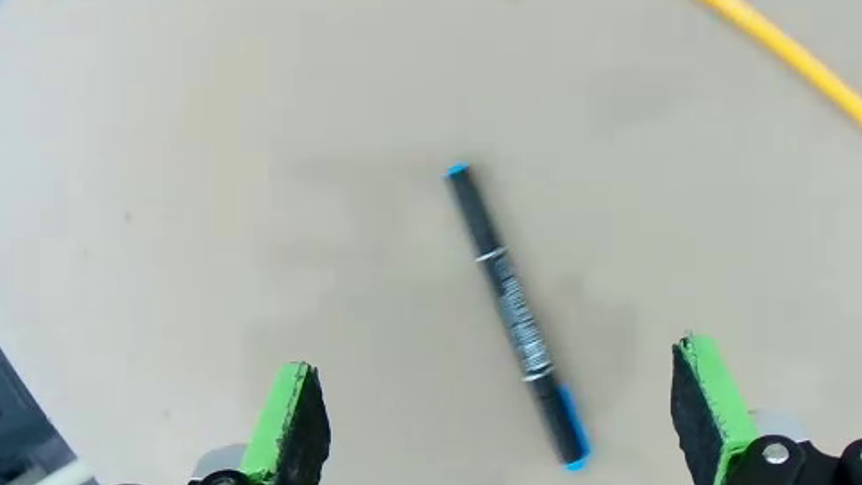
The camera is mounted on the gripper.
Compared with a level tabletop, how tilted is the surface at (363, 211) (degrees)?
0°
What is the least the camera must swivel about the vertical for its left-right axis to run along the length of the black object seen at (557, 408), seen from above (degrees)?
66°
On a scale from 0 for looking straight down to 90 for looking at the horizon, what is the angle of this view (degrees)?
13°
